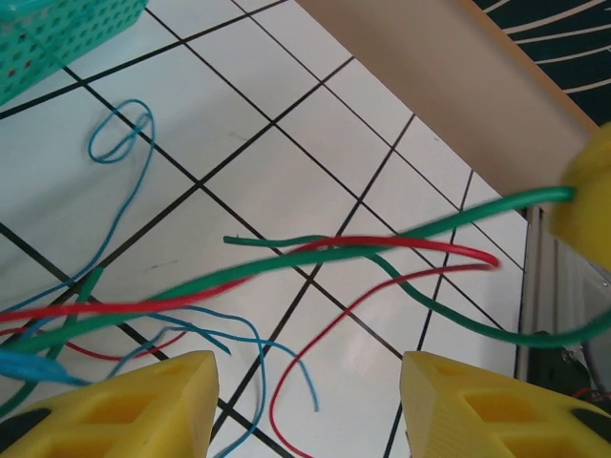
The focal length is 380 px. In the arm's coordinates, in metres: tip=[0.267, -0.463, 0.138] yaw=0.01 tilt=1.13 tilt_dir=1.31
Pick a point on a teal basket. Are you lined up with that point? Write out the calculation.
Teal basket: at (45, 33)
Spot straight below the gripper: (179, 424)
Offset right in the picture ~ -0.111 m
Offset up in the picture ~ 0.159 m
Picture right, in the arm's axes = (cos(yaw), sin(yaw)) = (cos(0.01), sin(0.01)) = (1.000, 0.010)
Picture up, in the arm's axes = (-sin(yaw), cos(yaw)) = (-0.010, 1.000)
Move = offset right * picture right + offset up * picture up = -0.111 * (1.000, 0.010) + 0.159 * (-0.010, 1.000) = (-0.113, 0.158) m
Goal = tip + move = (0.267, -0.463) + (-0.113, 0.158) = (0.154, -0.305) m
Length of the move = sqrt((-0.113)**2 + 0.158**2) = 0.194 m
Lined up (within 0.02 m)? 0.194 >= 0.02, so no
